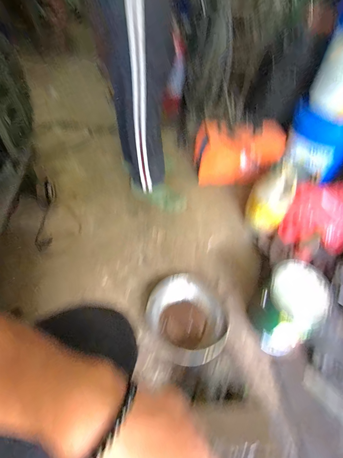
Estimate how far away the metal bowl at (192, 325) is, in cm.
75.6
